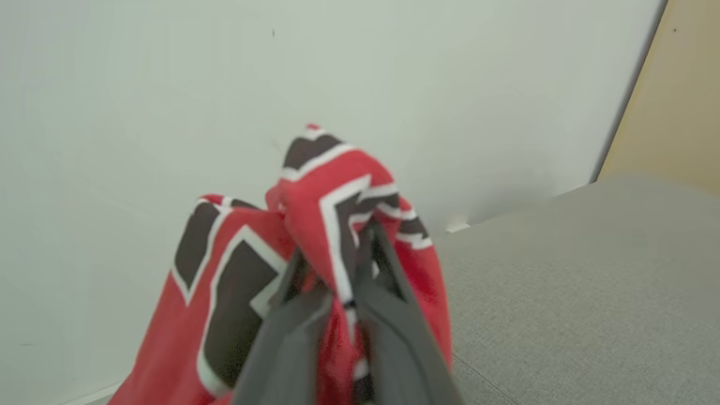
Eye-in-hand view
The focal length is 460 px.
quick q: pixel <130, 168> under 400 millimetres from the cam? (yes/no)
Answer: no
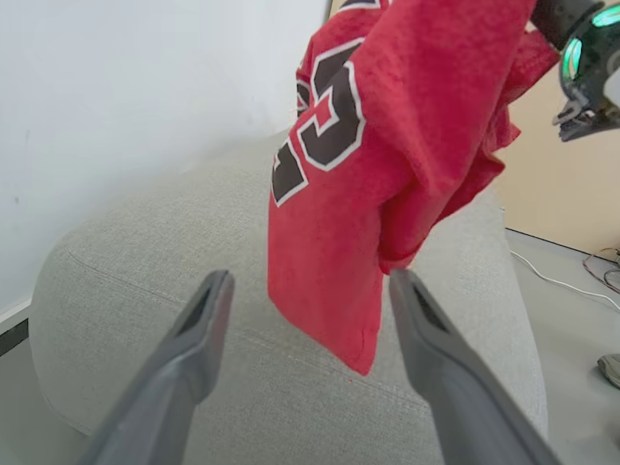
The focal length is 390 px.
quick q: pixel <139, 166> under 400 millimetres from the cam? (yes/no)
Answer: no
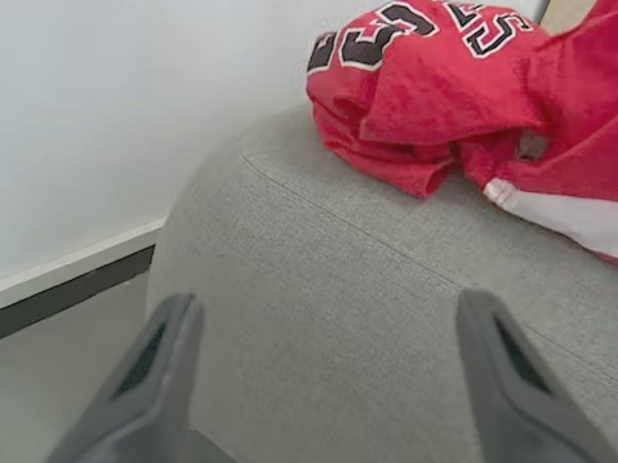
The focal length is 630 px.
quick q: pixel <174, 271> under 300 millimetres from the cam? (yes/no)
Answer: no
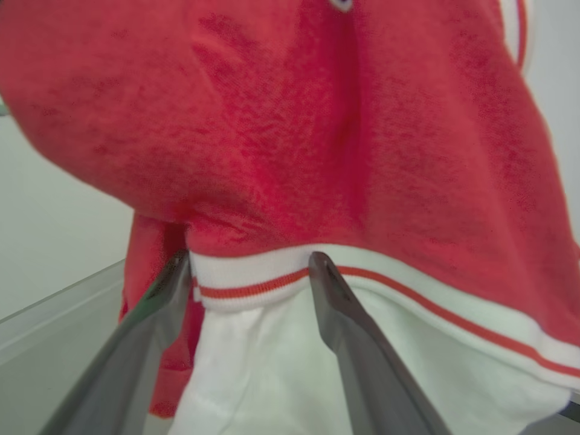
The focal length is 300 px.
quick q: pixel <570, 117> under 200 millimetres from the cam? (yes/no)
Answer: no
